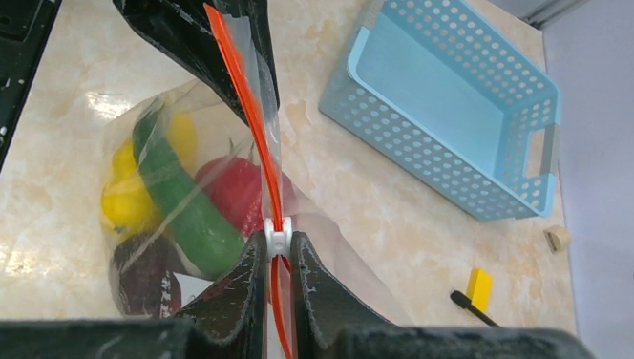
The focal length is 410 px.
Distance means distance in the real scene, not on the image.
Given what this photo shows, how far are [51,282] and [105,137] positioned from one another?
12.2cm

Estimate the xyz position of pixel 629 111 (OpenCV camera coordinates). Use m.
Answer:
(0.462, -0.101, 0.633)

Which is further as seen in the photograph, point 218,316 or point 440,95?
point 440,95

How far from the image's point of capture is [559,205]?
65.1 cm

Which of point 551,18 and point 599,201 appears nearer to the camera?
point 599,201

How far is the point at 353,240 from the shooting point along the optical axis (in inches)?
17.53

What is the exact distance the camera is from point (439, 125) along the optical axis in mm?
557

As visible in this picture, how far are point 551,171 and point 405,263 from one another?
21.1 centimetres

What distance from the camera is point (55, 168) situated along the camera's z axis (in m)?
0.321

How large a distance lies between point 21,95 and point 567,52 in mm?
811

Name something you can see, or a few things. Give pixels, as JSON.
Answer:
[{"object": "zip-top bag", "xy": [132, 129]}, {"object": "food", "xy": [184, 206]}, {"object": "zipper", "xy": [243, 87]}]

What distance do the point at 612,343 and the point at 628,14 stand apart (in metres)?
0.494

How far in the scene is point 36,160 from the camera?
0.315 metres

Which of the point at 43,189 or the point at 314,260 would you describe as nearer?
the point at 314,260

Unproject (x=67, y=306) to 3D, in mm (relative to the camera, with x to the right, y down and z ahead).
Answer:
(-190, 96, 300)

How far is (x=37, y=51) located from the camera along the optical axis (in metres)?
0.337

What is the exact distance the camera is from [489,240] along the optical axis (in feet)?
1.808

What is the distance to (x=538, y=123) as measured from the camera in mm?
564
